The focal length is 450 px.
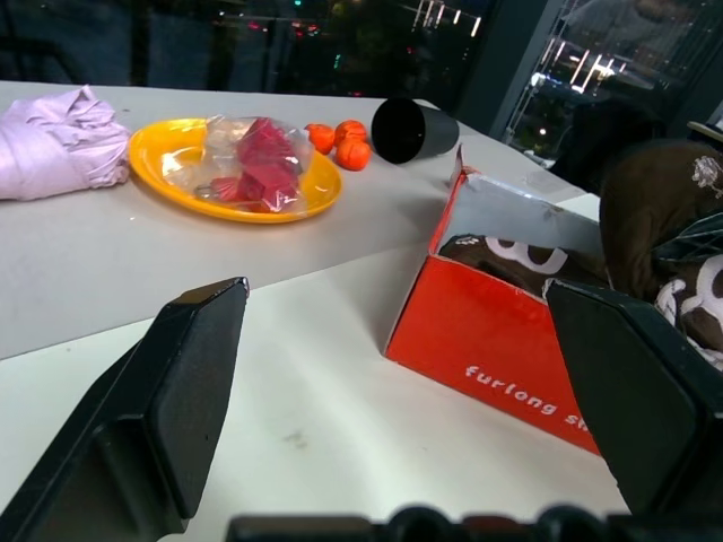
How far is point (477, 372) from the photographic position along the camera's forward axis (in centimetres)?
25.6

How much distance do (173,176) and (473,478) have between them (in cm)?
30.9

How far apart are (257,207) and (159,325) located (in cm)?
28.5

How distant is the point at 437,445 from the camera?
23.5 centimetres

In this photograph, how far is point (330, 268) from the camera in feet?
1.13

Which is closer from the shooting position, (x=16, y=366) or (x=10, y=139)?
(x=16, y=366)

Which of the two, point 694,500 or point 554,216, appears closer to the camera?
point 694,500

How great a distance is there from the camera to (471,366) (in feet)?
0.84

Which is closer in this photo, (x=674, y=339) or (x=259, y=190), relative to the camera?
(x=674, y=339)

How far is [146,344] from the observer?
0.227 ft

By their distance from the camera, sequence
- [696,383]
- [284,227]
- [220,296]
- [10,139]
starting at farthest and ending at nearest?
[284,227], [10,139], [220,296], [696,383]

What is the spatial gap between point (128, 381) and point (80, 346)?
0.648 feet

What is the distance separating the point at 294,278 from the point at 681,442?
0.28 metres

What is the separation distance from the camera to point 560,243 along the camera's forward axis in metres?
0.35

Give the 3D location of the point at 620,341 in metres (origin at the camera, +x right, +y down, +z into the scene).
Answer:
(0.044, 0.012, 0.075)

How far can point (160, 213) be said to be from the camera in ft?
1.13

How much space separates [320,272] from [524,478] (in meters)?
0.19

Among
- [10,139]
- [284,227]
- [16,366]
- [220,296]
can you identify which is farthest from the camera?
[284,227]

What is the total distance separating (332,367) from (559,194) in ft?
1.77

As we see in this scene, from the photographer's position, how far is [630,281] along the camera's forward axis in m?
0.26

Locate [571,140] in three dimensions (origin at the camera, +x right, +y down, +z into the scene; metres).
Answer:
(0.514, -0.320, 1.078)

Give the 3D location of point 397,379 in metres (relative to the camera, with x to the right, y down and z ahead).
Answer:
(0.021, 0.065, 0.265)

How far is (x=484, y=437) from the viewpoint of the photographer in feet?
0.81
